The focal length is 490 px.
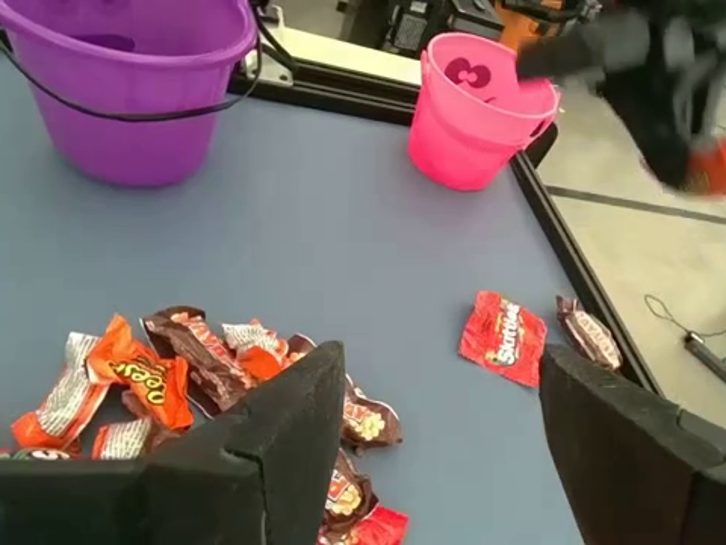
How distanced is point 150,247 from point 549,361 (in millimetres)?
341

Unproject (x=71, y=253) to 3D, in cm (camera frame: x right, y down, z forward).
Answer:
(-20.0, -1.3, 35.2)

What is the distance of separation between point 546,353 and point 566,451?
21 mm

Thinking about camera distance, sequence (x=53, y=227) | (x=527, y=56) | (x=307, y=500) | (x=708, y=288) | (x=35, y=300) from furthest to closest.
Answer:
(x=708, y=288)
(x=53, y=227)
(x=35, y=300)
(x=527, y=56)
(x=307, y=500)

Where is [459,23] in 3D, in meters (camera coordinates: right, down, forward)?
(0.404, -1.038, 2.013)

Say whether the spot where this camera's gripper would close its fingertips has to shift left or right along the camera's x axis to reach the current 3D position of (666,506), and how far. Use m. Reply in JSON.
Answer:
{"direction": "right", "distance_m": 0.021}

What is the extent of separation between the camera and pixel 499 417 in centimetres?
36.9

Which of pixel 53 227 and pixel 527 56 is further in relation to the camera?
pixel 53 227

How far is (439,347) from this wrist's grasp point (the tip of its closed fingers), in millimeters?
293

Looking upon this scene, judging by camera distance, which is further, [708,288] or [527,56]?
[708,288]

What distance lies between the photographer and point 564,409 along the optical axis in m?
0.088

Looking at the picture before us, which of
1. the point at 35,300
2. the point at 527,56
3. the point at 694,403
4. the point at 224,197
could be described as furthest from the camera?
the point at 694,403

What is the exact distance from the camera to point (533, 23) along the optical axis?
2718 mm

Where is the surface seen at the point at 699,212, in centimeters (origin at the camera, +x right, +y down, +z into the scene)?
(192.6, -34.2, 264.1)

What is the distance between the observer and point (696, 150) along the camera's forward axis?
0.260 meters

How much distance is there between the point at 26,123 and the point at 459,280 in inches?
15.20

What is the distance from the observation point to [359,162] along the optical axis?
523mm

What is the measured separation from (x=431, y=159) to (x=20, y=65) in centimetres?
35.5

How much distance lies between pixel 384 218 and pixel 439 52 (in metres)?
0.195

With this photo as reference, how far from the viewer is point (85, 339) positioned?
295 millimetres

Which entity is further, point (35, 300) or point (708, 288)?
point (708, 288)

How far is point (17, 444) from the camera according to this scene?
0.269 meters

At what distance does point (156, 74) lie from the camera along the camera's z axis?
0.311m

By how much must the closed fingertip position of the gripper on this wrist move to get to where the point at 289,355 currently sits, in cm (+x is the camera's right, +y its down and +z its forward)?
(-6.6, 3.5, 21.9)

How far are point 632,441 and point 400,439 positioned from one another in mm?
272

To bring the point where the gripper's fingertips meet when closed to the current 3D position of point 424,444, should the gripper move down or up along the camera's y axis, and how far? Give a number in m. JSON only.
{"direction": "down", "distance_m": 0.100}

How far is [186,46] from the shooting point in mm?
415
